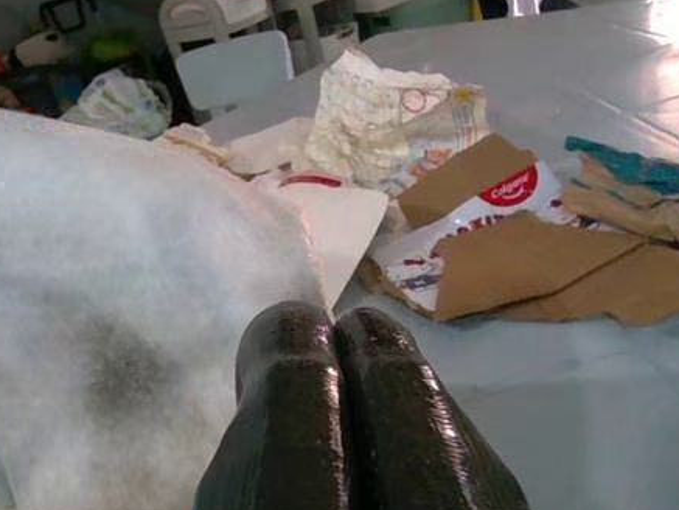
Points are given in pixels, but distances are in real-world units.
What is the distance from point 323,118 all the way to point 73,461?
1.243 feet

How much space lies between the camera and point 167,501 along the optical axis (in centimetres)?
10.0

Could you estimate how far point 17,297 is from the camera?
98 mm

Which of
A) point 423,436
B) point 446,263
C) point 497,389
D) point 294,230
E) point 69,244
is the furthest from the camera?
point 446,263

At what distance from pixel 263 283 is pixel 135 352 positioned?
26 mm

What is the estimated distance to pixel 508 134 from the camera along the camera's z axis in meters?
0.49

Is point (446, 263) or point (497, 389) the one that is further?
point (446, 263)

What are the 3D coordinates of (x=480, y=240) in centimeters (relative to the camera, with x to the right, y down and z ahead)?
(7.2, -0.7, 33.5)

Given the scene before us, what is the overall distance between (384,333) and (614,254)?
0.25 metres

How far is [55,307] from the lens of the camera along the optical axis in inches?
3.94

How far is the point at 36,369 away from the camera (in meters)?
0.10

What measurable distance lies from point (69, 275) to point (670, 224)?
0.912 ft

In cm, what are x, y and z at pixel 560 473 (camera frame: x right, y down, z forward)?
(7.0, 7.0, 20.6)

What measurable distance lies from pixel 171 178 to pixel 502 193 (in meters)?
0.28

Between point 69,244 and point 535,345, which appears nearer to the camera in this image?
point 69,244

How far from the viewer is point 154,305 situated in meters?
0.11

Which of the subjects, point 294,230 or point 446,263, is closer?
point 294,230

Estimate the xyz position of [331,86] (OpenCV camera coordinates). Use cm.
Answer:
(-0.7, -11.6, 44.1)

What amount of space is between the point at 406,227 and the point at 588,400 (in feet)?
0.55

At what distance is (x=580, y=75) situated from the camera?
0.59 metres

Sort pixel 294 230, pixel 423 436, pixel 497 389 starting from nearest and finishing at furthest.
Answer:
1. pixel 423 436
2. pixel 294 230
3. pixel 497 389

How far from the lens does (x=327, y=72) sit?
17.47 inches

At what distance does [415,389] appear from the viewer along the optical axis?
0.07 metres
